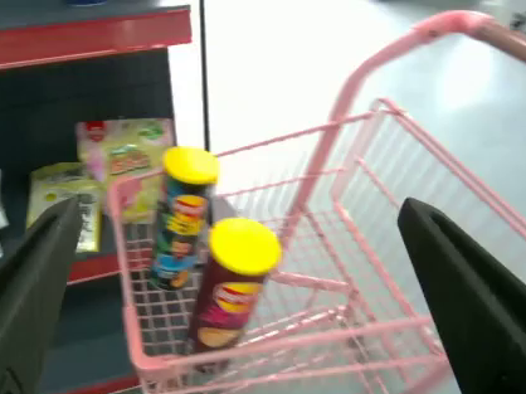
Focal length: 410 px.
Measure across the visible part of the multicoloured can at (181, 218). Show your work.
Real size ≈ 6.2 cm
Opposite edges: (156, 215), (204, 222)
Size in pixels = √((204 - 156)² + (222 - 215)²) = 49 px
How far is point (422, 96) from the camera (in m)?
2.177
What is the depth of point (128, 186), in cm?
58.8
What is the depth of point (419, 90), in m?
2.221
